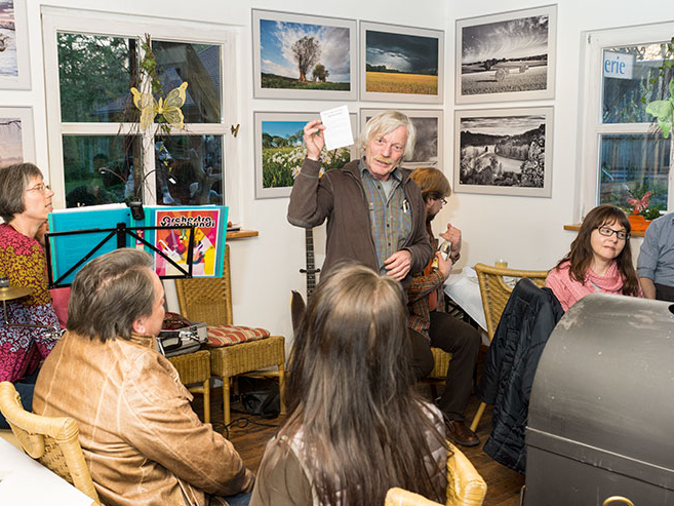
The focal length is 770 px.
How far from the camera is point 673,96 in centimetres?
430

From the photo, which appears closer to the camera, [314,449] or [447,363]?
[314,449]

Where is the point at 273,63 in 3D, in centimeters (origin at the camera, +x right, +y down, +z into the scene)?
(-37, -111, 451)

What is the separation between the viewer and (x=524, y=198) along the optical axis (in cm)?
503

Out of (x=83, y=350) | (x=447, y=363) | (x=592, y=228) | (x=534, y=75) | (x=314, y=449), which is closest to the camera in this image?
(x=314, y=449)

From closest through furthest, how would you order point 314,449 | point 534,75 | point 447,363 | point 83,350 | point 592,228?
point 314,449 → point 83,350 → point 592,228 → point 447,363 → point 534,75

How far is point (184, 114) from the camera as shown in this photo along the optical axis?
434cm

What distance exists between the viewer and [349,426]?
4.67 ft

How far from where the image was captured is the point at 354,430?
4.68 ft

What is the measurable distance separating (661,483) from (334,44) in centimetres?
363

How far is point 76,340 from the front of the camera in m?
2.03

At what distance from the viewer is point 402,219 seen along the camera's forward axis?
3356mm

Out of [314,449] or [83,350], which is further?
[83,350]

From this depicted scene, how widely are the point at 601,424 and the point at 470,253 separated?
360cm

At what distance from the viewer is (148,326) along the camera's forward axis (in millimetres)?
2053

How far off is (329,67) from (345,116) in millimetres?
1787

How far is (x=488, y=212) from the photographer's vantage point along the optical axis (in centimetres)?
525

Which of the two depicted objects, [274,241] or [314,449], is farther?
[274,241]

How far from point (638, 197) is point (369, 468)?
3.62 meters

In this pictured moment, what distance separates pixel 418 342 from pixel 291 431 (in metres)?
2.27

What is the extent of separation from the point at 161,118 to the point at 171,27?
0.49 m

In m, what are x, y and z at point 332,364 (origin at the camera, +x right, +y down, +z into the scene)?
(-0.01, 0.21, 1.42)

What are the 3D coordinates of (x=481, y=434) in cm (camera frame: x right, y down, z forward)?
(74, 93, 398)
